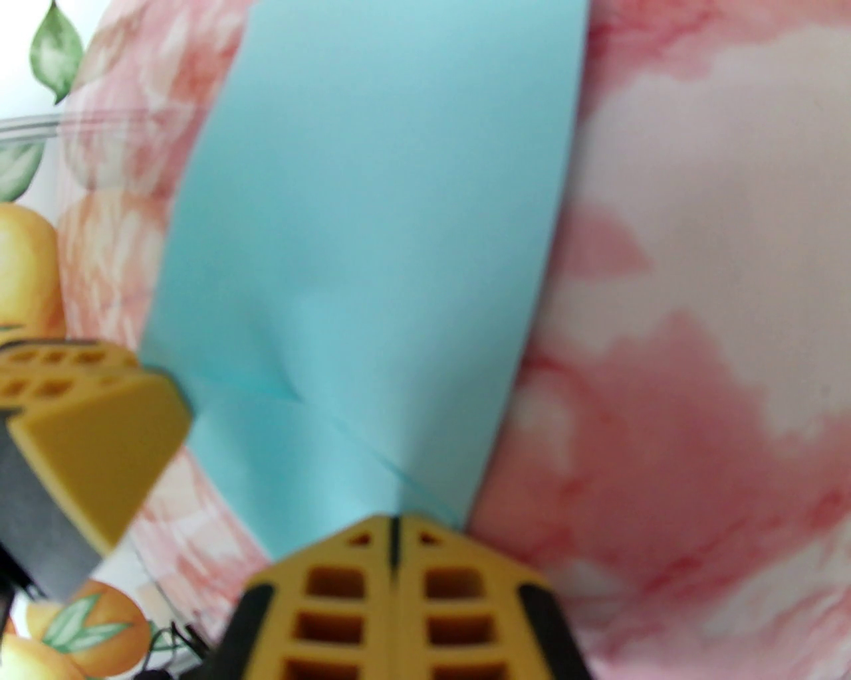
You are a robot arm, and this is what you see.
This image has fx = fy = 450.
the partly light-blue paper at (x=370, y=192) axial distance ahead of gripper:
25 mm
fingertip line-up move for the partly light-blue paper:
left: 8 mm, up: 70 mm
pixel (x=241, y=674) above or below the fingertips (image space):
below
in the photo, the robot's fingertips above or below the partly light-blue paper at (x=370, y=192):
below
